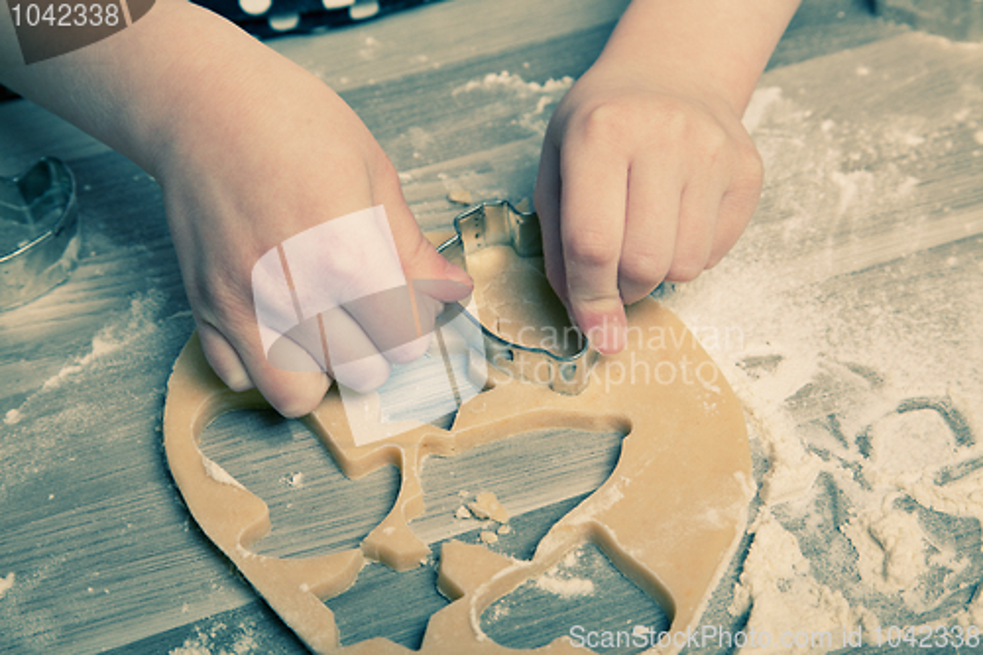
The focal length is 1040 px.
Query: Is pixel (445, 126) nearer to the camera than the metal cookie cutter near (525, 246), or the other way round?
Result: Pretty sure it's the metal cookie cutter near (525, 246).
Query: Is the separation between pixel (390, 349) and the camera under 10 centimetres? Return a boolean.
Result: false
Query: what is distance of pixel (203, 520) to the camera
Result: Roughly 26.1 centimetres.
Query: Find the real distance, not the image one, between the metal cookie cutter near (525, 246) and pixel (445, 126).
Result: The distance is about 7.7 centimetres.
